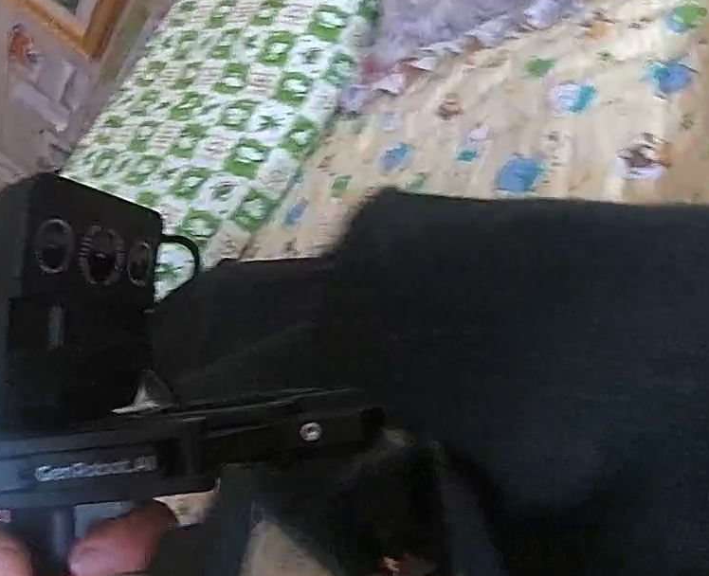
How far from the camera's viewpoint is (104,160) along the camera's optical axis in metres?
0.64

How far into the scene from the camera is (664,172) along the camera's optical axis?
22.6cm

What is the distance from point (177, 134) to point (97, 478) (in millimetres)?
530

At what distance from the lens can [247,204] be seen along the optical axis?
564 mm

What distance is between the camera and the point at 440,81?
1.439 ft

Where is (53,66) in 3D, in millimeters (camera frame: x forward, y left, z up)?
(1636, 981, 744)

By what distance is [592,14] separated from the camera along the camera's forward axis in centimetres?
32.9

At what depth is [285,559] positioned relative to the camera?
24.5cm

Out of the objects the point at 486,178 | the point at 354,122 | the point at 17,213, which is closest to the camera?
the point at 17,213

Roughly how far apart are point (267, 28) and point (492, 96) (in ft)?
1.11

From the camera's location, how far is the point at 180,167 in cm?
57.9

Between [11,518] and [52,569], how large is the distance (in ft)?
0.06

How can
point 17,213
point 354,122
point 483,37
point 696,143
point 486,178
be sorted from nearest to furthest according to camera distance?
point 17,213 < point 696,143 < point 486,178 < point 483,37 < point 354,122

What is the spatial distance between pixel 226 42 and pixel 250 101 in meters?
0.10

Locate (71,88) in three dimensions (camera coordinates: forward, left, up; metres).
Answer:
(1.714, 0.943, 0.684)

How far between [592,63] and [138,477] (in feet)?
1.03

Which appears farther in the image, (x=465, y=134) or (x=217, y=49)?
(x=217, y=49)

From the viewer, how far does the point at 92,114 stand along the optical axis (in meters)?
1.81

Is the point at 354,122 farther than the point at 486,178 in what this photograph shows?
Yes

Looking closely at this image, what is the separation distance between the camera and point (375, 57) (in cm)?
53.9

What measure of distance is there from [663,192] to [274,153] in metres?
0.42

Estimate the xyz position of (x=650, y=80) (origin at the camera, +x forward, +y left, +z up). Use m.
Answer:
(0.267, -0.156, 0.113)

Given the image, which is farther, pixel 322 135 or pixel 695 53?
pixel 322 135
